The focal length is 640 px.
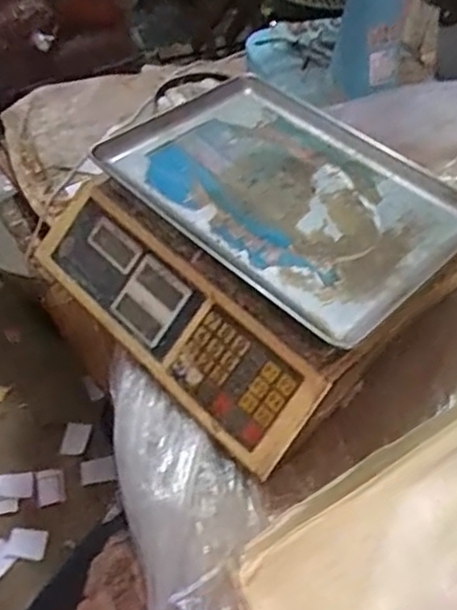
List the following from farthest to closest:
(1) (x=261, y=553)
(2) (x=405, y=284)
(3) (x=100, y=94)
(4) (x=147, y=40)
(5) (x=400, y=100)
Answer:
(4) (x=147, y=40), (3) (x=100, y=94), (5) (x=400, y=100), (2) (x=405, y=284), (1) (x=261, y=553)

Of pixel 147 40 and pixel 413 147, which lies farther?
pixel 147 40

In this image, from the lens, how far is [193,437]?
0.552 metres

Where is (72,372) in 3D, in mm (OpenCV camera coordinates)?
(-275, 117, 1168)

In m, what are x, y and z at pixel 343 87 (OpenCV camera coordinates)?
(0.156, -0.293, 0.844)

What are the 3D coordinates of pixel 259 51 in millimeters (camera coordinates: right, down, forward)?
(46, -371, 917)

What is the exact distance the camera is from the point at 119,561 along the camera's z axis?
0.528 metres

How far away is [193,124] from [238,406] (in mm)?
309

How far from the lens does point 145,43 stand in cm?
178.1

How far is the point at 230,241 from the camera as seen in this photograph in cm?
57.5

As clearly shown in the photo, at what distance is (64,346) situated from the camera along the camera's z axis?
1199mm

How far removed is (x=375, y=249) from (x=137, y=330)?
231mm

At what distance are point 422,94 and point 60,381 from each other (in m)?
0.770

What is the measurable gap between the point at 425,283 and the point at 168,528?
0.956 feet

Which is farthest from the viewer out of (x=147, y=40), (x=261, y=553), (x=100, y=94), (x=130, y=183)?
(x=147, y=40)

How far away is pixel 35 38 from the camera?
4.975 ft

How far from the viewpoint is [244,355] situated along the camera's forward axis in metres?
0.543

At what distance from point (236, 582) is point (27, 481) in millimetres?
663

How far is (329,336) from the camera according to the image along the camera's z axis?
0.511 m

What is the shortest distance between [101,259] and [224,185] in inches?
5.51

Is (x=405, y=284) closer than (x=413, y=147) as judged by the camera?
Yes

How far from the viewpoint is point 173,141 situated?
0.660 m
